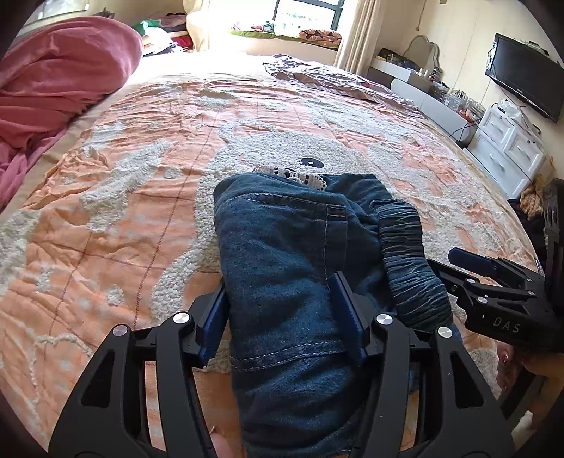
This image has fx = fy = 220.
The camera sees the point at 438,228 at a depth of 9.6 in.
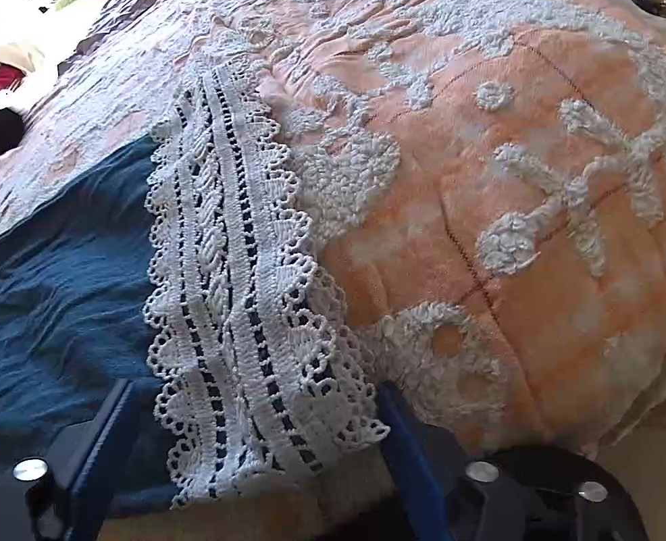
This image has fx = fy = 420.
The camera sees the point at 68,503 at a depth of 2.3 in.
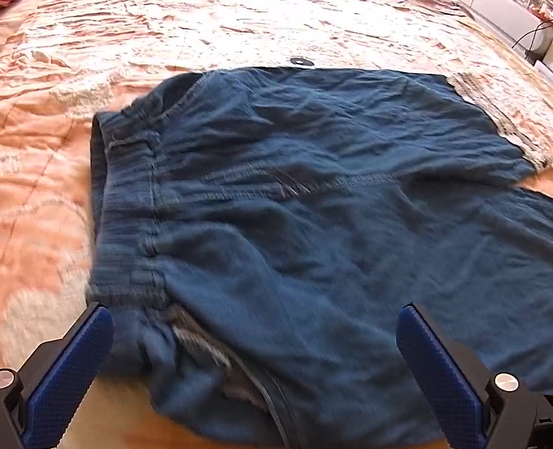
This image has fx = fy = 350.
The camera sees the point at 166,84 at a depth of 10.7 in.
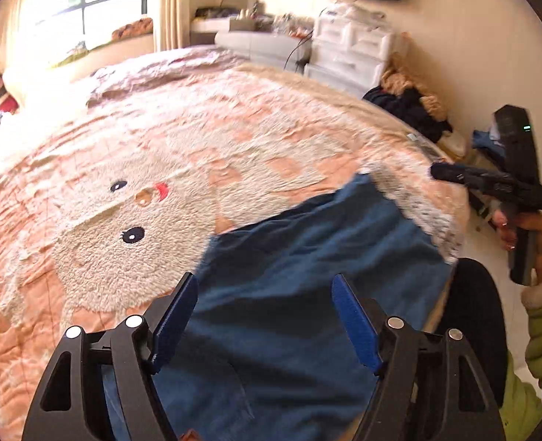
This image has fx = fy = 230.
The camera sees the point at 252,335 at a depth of 6.6 in.
